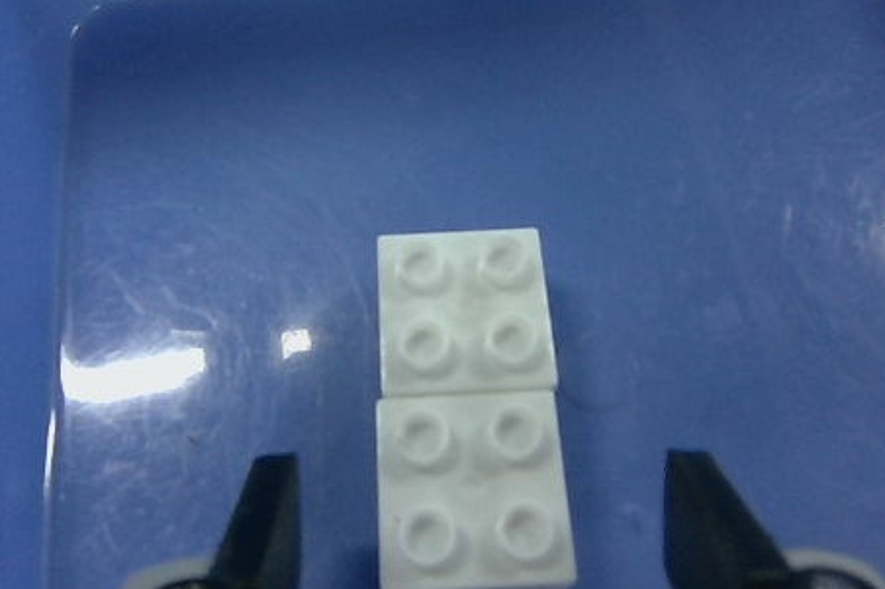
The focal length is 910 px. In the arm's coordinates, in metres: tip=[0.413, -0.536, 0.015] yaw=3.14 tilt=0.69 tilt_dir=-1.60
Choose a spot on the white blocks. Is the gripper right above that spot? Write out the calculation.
White blocks: pixel (474, 407)
Where the gripper would land: (480, 497)
Offset right in the image ≈ -0.001 m
Offset up in the image ≈ 0.014 m
Image right, in the arm's axes = (cos(yaw), sin(yaw)) = (cos(3.14), sin(3.14)) = (-1.000, 0.002)
Image up, in the arm's axes = (-sin(yaw), cos(yaw)) = (-0.002, -1.000)
Move = offset right × image right + offset up × image up = -0.001 × (-1.000, 0.002) + 0.014 × (-0.002, -1.000) = (0.001, -0.014) m
Goal = tip + move = (0.413, -0.536) + (0.001, -0.014) = (0.414, -0.550) m
Length of the move = √(0.001² + (-0.014)²) = 0.014 m
Lined up (within 0.02 m)? 0.014 < 0.02, so yes
